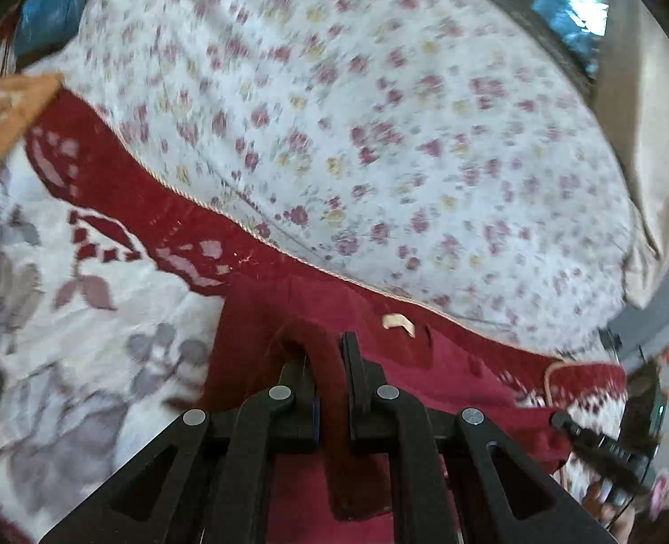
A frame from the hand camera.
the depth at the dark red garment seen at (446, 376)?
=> 31.3 cm
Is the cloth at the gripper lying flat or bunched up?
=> Bunched up
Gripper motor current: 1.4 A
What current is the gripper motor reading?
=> 1.4 A
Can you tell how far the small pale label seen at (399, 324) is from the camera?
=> 34.0 cm
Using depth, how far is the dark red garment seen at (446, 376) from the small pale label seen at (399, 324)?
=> 9.3 cm
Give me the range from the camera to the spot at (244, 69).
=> 29.1 cm
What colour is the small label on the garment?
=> The small label is a pale cream colour.
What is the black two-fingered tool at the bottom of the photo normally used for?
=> Gripping and picking things up
